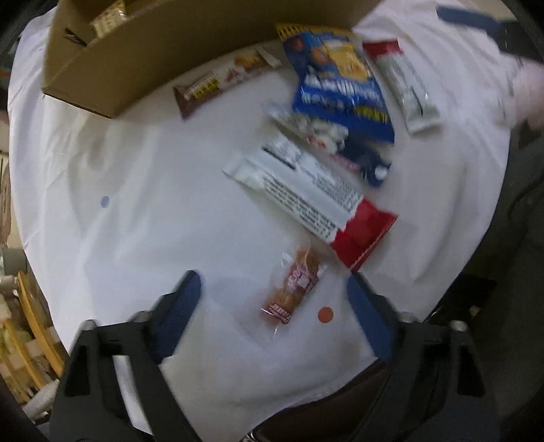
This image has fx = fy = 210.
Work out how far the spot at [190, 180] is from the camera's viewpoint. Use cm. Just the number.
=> 13.0
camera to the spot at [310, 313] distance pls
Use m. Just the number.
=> 0.122
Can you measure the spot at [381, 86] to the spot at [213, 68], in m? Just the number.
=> 0.143
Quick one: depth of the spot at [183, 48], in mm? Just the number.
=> 122
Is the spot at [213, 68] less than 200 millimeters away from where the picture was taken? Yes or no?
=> Yes
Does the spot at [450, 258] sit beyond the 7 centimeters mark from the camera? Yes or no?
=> Yes
